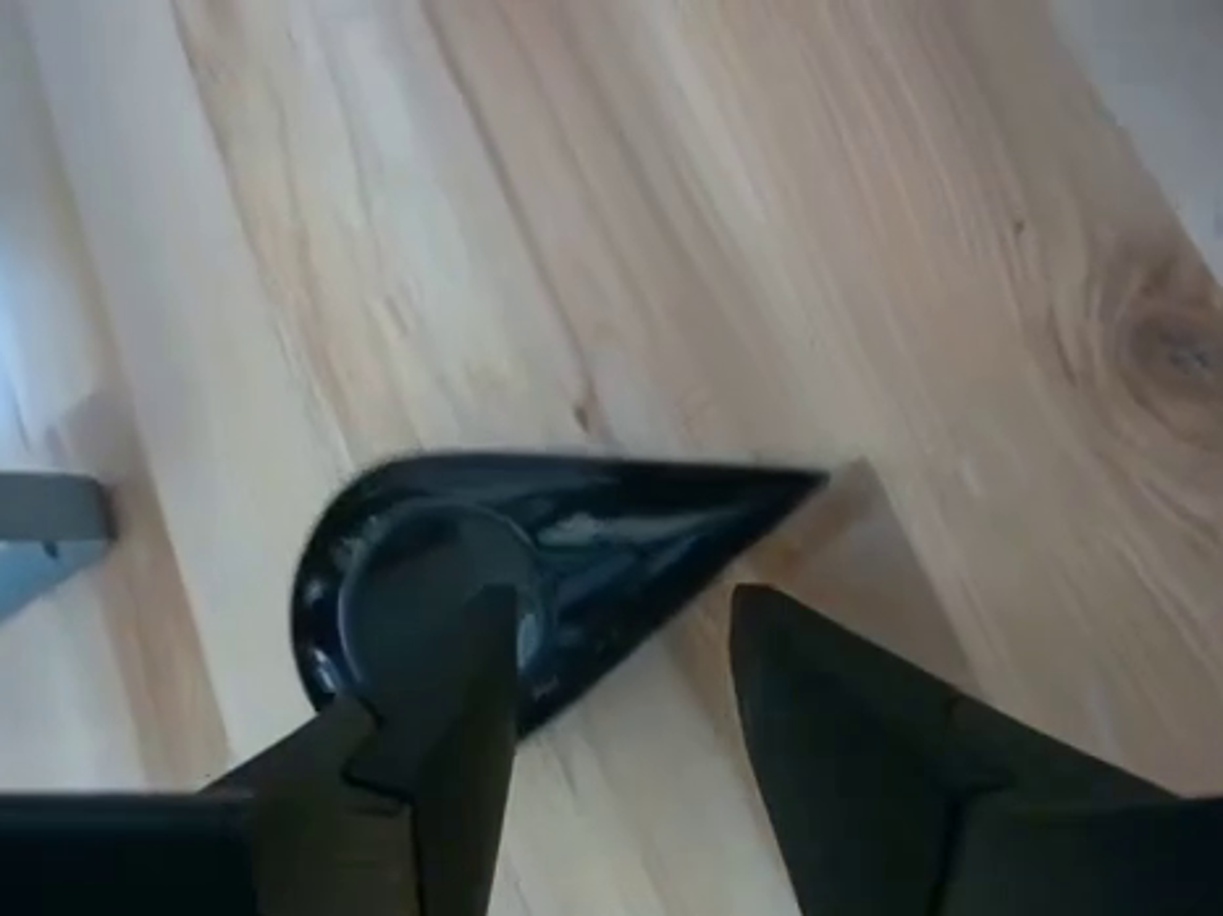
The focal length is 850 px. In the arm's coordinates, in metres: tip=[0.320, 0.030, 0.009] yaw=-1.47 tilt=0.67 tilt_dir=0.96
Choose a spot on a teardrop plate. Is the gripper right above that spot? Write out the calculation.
Teardrop plate: pixel (544, 583)
Spot straight below the gripper: (664, 622)
Gap right in the image ≈ -0.017 m
Gap up in the image ≈ 0.006 m
Image right, in the arm's axes = (cos(yaw), sin(yaw)) = (cos(-1.47), sin(-1.47)) = (0.101, -0.995)
Image up, in the arm's axes = (-sin(yaw), cos(yaw)) = (0.995, 0.101)
Move = gap right · image right + gap up · image up = -0.017 · (0.101, -0.995) + 0.006 · (0.995, 0.101) = (0.004, 0.018) m
Goal = tip + move = (0.320, 0.030) + (0.004, 0.018) = (0.324, 0.048) m
Distance to move = √(0.004² + 0.018²) = 0.018 m
Lined up (within 0.02 m)? 0.018 < 0.02, so yes
